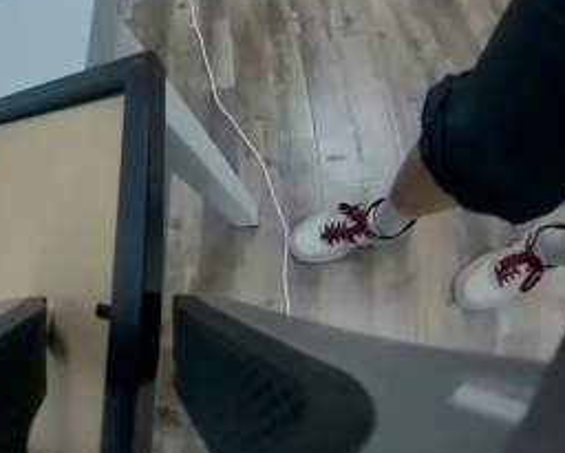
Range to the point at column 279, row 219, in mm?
850 mm
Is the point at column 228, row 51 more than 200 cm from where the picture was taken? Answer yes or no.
no
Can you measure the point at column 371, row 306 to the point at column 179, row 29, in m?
0.998 m
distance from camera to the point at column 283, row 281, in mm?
823 mm
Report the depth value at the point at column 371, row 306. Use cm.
80.0 cm
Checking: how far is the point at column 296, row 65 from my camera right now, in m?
0.923 m
